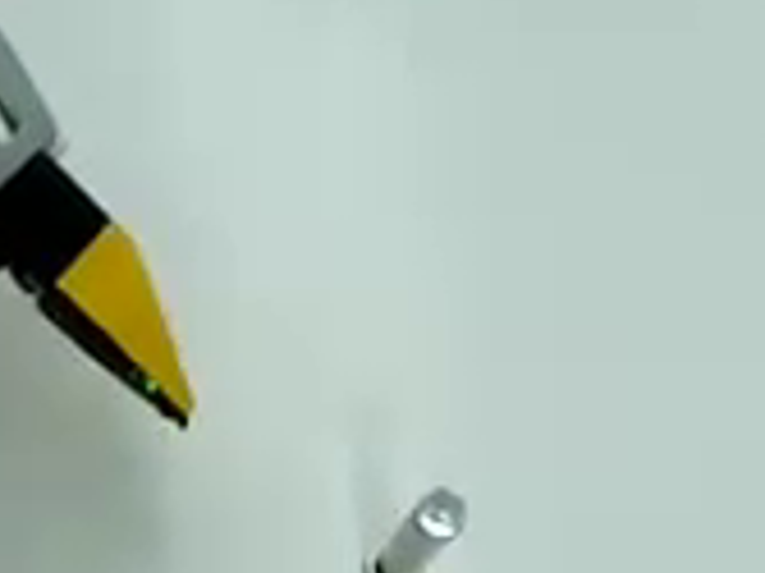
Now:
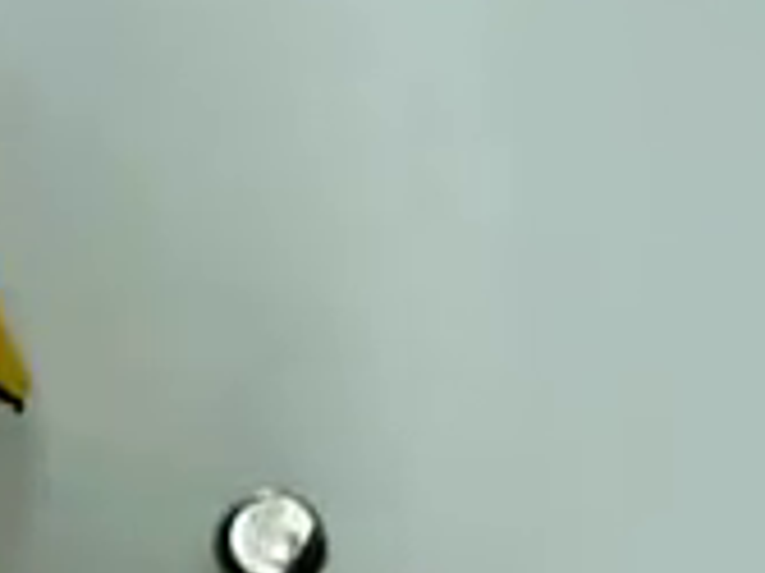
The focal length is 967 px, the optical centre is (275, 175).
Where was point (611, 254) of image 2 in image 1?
[574, 346]
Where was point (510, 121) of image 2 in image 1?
[498, 261]
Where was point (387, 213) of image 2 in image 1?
[420, 327]
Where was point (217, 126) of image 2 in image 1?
[297, 272]
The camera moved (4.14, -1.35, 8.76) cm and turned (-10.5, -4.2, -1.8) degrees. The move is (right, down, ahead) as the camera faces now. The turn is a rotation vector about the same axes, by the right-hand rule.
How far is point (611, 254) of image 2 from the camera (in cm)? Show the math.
Match in image 1: (574, 346)
Lens distortion: too large to triangulate
Depth by eye ≈ 20.0 cm
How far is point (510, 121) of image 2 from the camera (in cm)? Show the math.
Match in image 1: (498, 261)
Lens distortion: small
Corrected for the turn = (498, 261) rotated by (10.5, 4.2, 1.8) degrees = (574, 91)
Disparity in x = 574 - 510 = 64 px
Pixels from centre = 574 - 275 = 299 px
Depth = (focal length · move right - pixels from centre · move ahead) / disparity = (967 · 4.14 - 299 · 8.76) / 64 = (4003.38 - 2619.24) / 64 = 1384.14 / 64 = 21.6 cm
